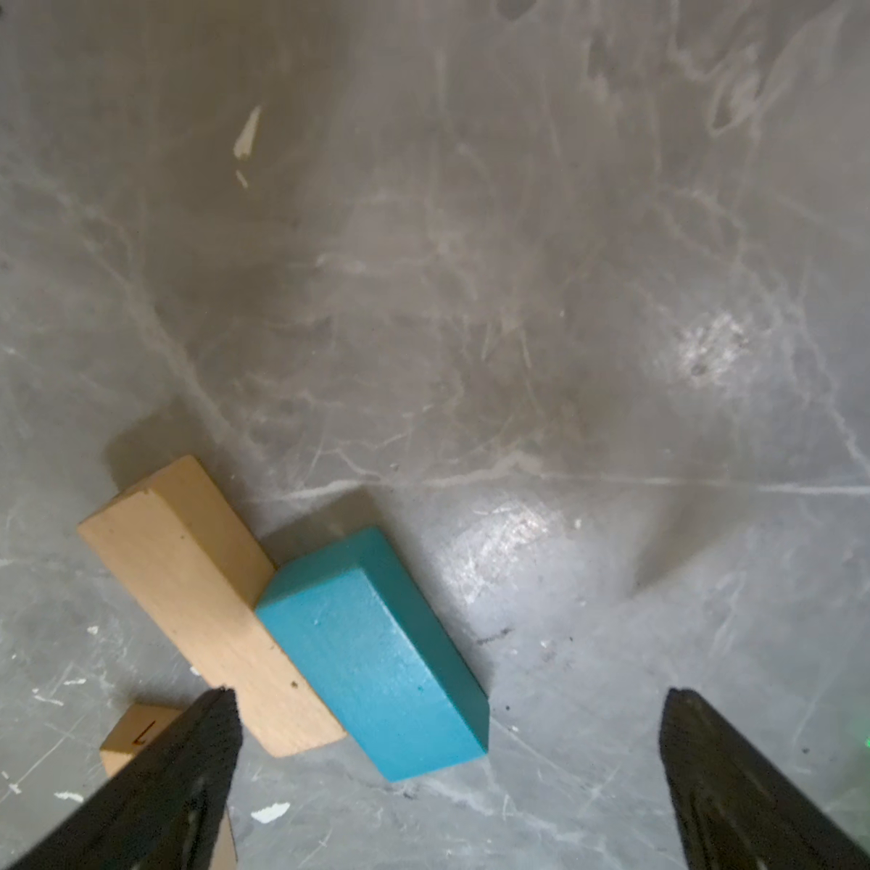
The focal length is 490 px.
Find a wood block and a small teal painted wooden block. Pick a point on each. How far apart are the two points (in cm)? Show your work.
Wood block: pixel (170, 539), depth ≈ 10.6 cm
Small teal painted wooden block: pixel (344, 611), depth ≈ 11.0 cm
Difference across the image ≈ 4.0 cm
Depth difference = 11.0 - 10.6 = 0.4 cm
Straight-line distance = √(difference across the image² + depth difference²) = √(4.0² + 0.4²) = 4.0 cm
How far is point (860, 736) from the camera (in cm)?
12.5
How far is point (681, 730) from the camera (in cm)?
8.7
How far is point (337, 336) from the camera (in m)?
0.10
